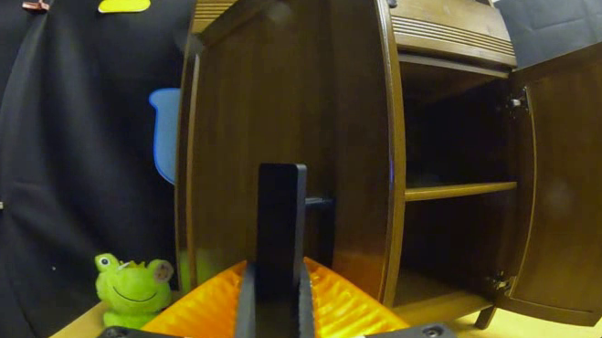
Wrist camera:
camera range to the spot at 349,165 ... 6.3 inches
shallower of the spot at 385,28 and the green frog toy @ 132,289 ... the spot at 385,28
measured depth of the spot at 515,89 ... 16.9 inches
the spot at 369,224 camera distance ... 5.8 inches
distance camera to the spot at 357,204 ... 6.1 inches
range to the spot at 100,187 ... 28.1 inches
